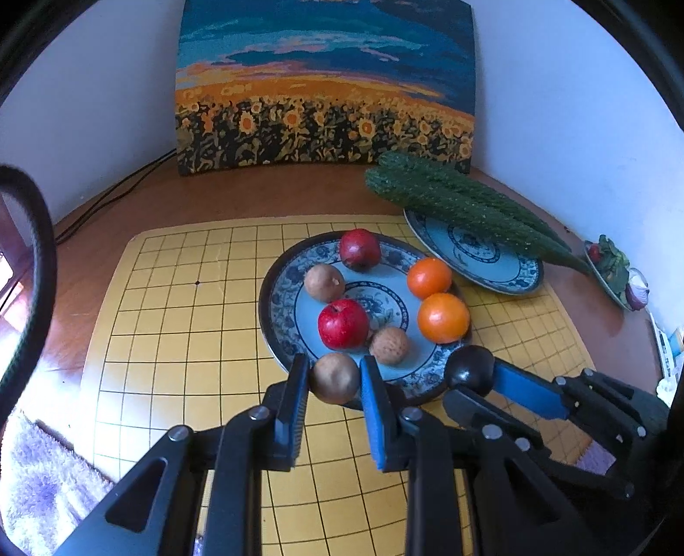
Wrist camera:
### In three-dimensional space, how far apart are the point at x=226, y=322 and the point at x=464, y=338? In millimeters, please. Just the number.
163

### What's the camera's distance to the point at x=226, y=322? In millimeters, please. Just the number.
165

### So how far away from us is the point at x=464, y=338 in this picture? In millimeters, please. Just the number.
165

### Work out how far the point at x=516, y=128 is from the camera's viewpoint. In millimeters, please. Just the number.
380

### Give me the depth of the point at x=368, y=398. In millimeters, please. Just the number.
90

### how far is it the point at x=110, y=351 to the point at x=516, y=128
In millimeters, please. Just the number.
671

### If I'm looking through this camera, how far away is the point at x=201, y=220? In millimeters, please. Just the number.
242

